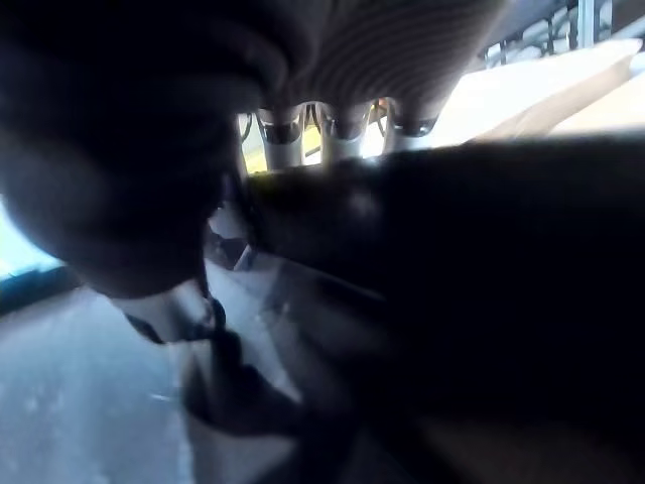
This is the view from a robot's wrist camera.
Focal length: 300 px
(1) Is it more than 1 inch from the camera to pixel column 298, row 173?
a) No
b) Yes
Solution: b)
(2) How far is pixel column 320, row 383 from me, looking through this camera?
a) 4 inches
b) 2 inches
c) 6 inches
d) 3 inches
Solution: d)
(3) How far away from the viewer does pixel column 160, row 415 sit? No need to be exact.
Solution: 4 inches
